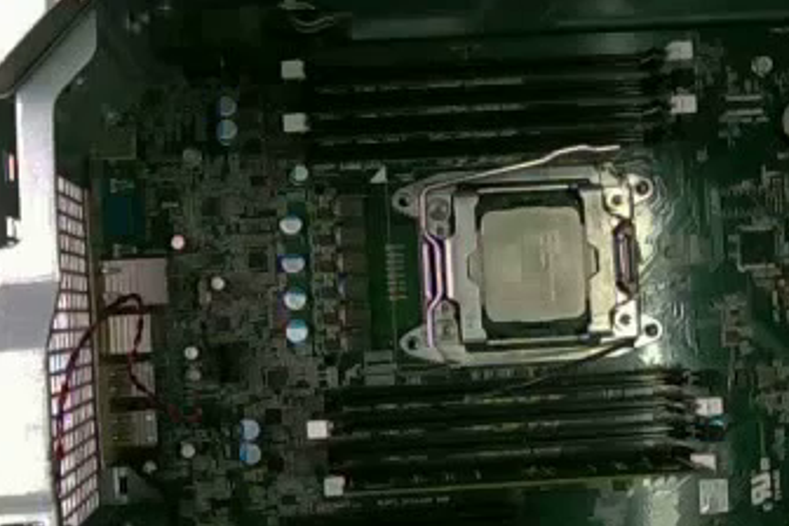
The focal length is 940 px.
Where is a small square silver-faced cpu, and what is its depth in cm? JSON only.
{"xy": [531, 247], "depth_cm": 35.7}
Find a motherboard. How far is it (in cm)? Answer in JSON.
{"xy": [489, 353], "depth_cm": 36.0}
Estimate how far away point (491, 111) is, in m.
0.36
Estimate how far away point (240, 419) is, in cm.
35.8
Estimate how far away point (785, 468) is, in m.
0.36
